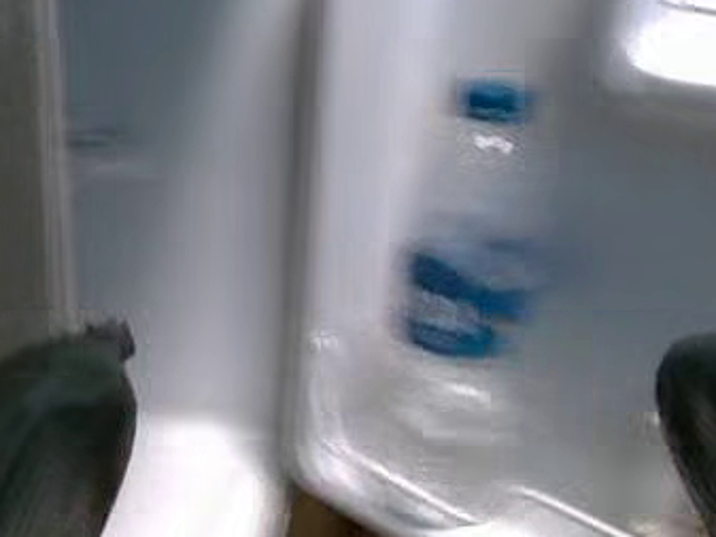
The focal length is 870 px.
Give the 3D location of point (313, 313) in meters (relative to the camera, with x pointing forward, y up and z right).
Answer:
(0.451, -0.024, -0.024)

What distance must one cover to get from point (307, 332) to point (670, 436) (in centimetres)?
36.5

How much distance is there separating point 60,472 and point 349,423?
1.297 feet

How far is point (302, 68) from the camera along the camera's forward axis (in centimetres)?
43.8

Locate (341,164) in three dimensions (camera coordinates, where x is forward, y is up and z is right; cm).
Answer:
(43.5, 5.1, -0.9)

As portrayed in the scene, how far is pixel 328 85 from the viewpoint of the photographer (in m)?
0.426

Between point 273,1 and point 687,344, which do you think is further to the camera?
point 273,1

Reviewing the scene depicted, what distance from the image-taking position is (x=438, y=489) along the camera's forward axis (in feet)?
1.422

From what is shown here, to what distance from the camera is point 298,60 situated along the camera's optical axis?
437 mm

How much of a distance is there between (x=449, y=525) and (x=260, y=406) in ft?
0.454

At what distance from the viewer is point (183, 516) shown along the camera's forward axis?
43.5 centimetres

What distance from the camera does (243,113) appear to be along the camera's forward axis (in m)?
0.446

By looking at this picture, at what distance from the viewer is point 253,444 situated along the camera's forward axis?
0.491 m

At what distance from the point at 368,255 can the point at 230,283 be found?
84 mm

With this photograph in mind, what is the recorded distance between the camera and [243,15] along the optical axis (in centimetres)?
43.2

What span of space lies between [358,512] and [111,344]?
0.380 meters

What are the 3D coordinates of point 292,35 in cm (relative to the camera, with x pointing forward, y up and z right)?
(43.3, 11.6, -3.3)

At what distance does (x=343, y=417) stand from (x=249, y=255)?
3.96 inches

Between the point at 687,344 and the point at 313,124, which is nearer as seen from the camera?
the point at 687,344

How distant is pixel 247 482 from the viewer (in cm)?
46.1
